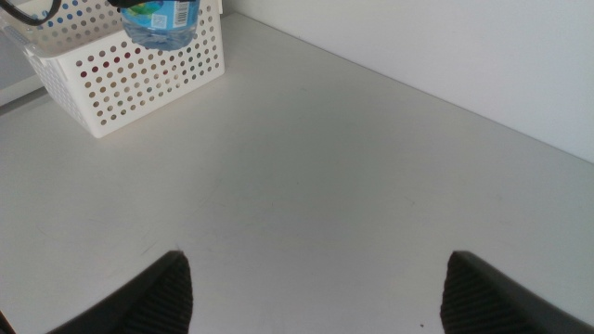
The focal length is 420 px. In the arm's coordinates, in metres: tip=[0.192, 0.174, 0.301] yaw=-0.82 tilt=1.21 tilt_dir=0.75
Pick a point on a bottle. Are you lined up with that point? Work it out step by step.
Bottle: pixel (160, 23)
Spot straight below the gripper: below the picture
Offset right in the picture ≈ -0.116 m
Offset up in the picture ≈ 0.256 m
Picture right, in the arm's axes = (cos(yaw), sin(yaw)) = (cos(-0.82), sin(-0.82)) = (0.682, -0.731)
Picture up, in the arm's axes = (-sin(yaw), cos(yaw)) = (0.731, 0.682)
Move = offset right × picture right + offset up × picture up = -0.116 × (0.682, -0.731) + 0.256 × (0.731, 0.682) = (0.108, 0.259) m
Goal = tip + move = (0.192, 0.174) + (0.108, 0.259) = (0.300, 0.433) m
Length of the move = √(0.108² + 0.259²) = 0.281 m
Lined up (within 0.02 m)? 0.281 ≥ 0.02, so no
